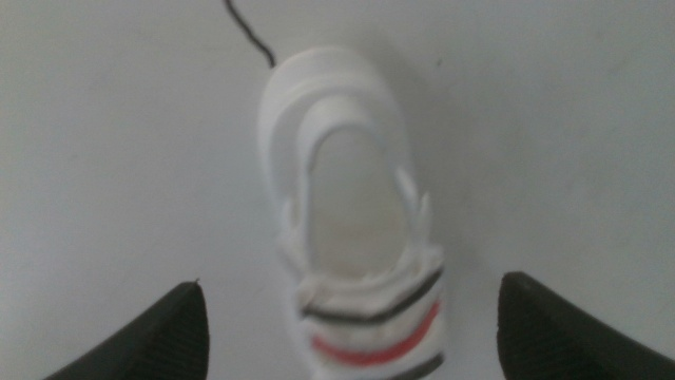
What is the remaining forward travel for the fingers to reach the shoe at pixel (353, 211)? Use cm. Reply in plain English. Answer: In the pointing direction, the distance still to close between the jaws and the shoe at pixel (353, 211) is 3.7 cm.
